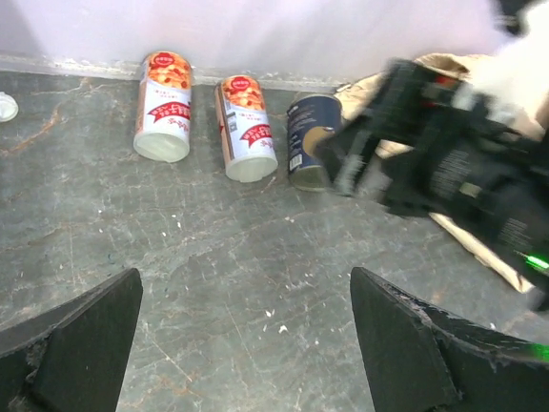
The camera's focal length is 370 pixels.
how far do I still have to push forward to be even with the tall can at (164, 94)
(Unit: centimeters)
In the gripper's forward direction, the gap from the tips to the tall can at (164, 94) measures 32.2 cm.
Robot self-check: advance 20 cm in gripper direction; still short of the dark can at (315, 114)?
Yes.
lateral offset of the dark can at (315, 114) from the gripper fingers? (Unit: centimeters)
Seen from the wrist camera, the dark can at (315, 114) is offset from the fingertips by 8.9 cm to the right.
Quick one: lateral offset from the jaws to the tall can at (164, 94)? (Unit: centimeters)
The lateral shift required before the jaws line up with the tall can at (164, 94) is 9.6 cm to the left.
